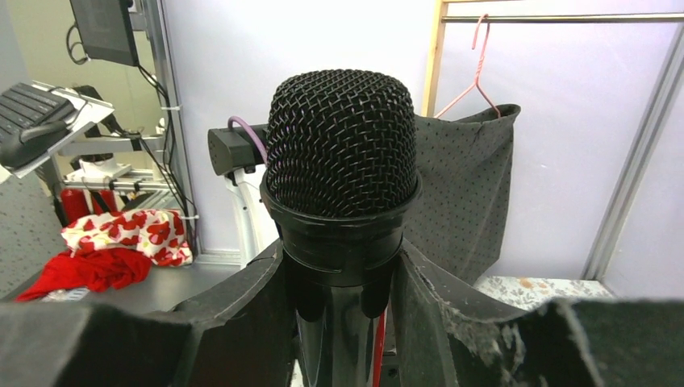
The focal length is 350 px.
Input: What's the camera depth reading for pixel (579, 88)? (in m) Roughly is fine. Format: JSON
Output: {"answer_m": 0.71}
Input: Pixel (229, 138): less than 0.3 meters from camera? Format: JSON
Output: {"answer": false}
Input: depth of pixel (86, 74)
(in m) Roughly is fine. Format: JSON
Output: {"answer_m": 2.09}
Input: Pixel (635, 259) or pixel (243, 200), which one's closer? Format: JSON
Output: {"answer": "pixel (243, 200)"}
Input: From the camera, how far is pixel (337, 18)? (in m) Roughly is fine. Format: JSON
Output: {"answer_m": 0.67}
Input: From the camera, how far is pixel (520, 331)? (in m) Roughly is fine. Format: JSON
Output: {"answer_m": 0.04}
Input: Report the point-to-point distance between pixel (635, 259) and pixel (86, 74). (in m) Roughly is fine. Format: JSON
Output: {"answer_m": 2.72}
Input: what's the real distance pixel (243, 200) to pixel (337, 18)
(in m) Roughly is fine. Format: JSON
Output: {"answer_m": 0.42}
